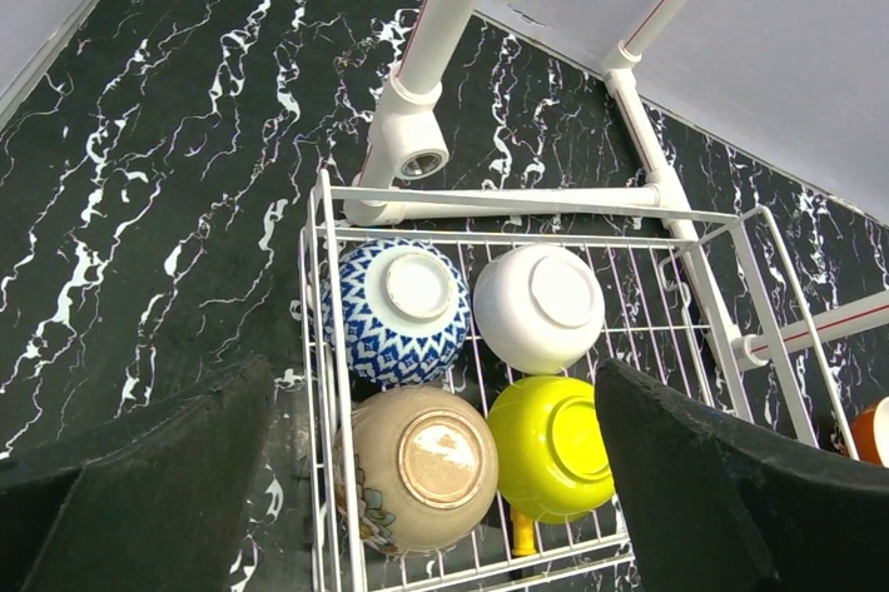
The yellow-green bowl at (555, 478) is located 251 mm from the end effector's fingertips.
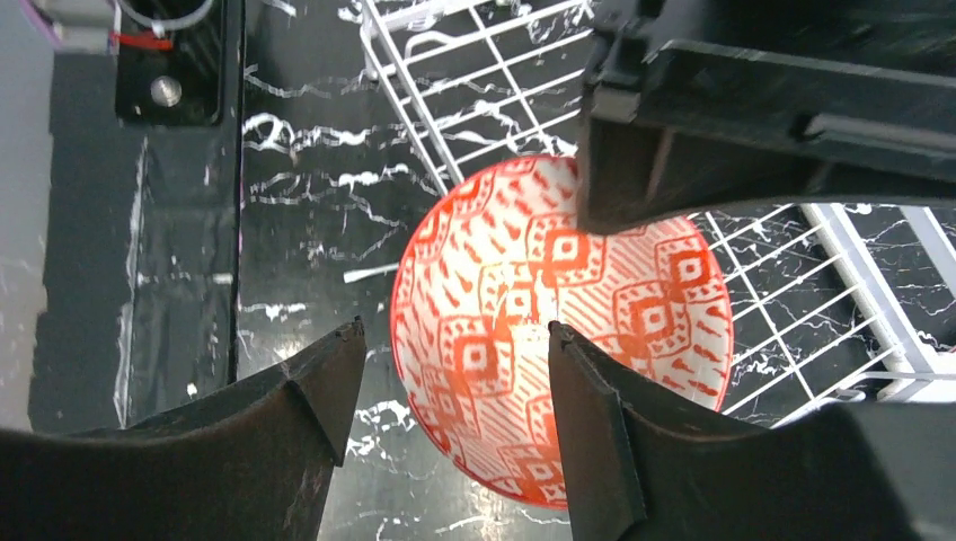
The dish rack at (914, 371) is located 428 mm from the end effector's fingertips.
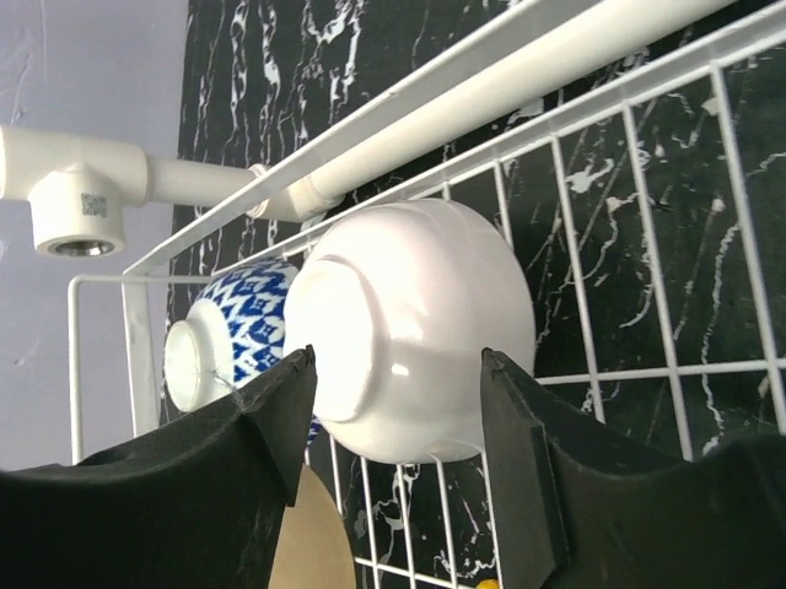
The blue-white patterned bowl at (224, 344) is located 151 mm from the end effector's fingertips.
